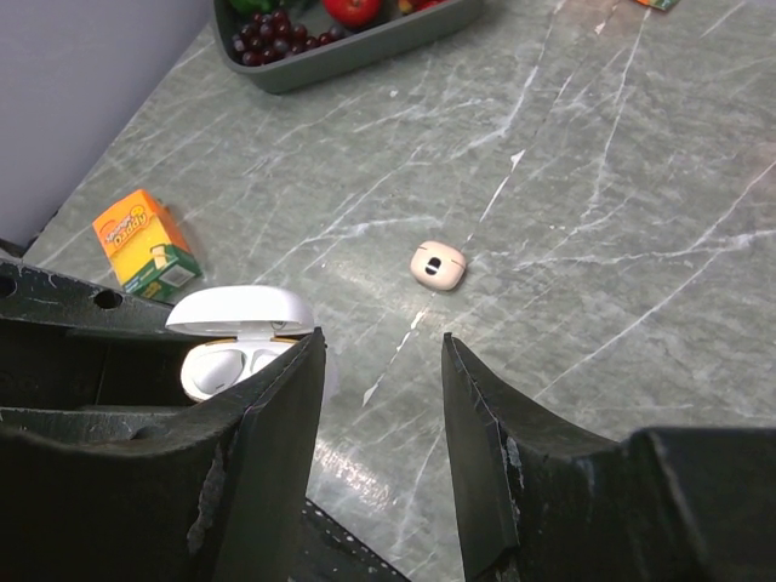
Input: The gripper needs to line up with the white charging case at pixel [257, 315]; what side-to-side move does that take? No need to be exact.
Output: Left 4 cm
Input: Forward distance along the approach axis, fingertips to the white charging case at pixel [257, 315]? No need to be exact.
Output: Approximately 1 cm
